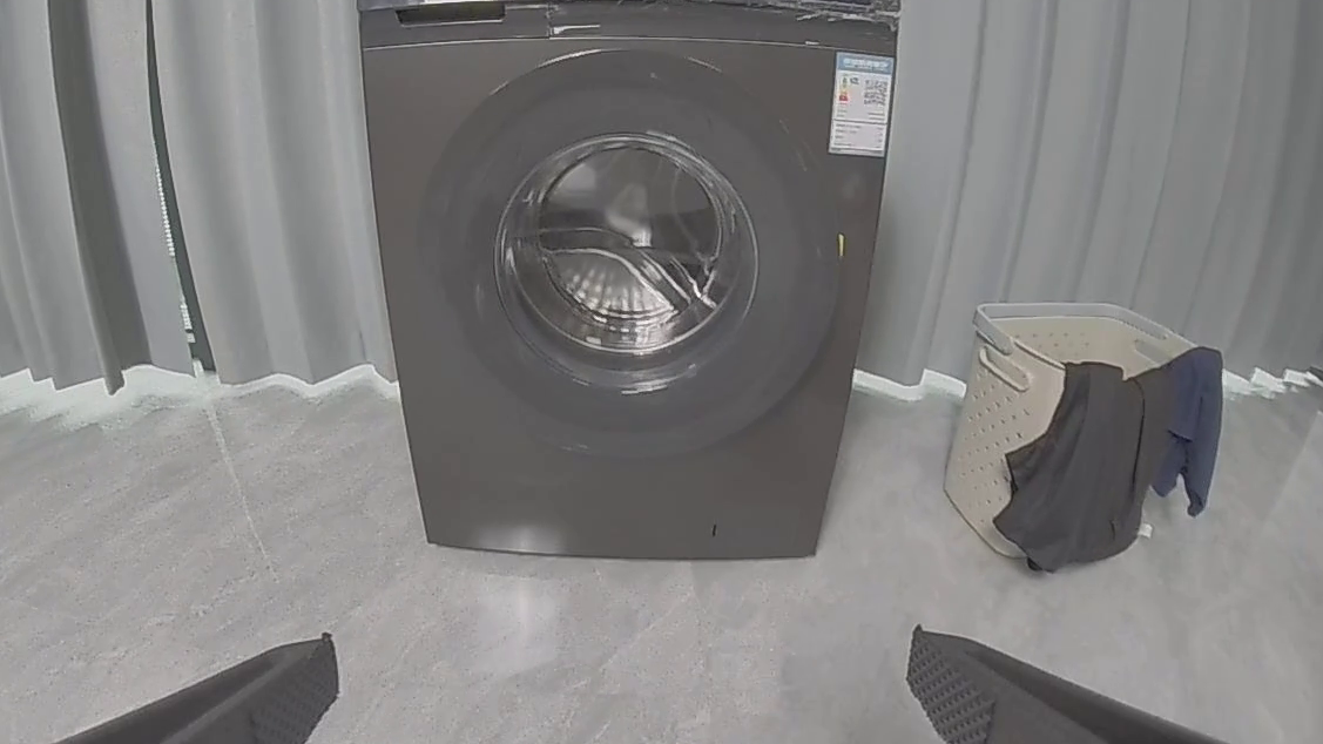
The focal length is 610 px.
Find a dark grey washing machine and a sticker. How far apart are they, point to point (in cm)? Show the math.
Dark grey washing machine: at (629, 130), depth: about 61.2 cm
Sticker: at (864, 80), depth: about 59.4 cm
Offset across the image: about 25.8 cm
Depth offset = 61.2 - 59.4 = 1.8 cm
Straight-line distance = sqrt(offset across the image^2 + depth offset^2) = sqrt(25.8^2 + 1.8^2) = 25.9 cm
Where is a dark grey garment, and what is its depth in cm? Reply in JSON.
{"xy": [1075, 481], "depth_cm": 68.4}
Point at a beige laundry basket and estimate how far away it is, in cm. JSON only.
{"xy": [1021, 350], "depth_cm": 77.8}
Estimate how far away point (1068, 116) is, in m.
1.112
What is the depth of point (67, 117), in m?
0.996
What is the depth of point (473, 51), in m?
0.600
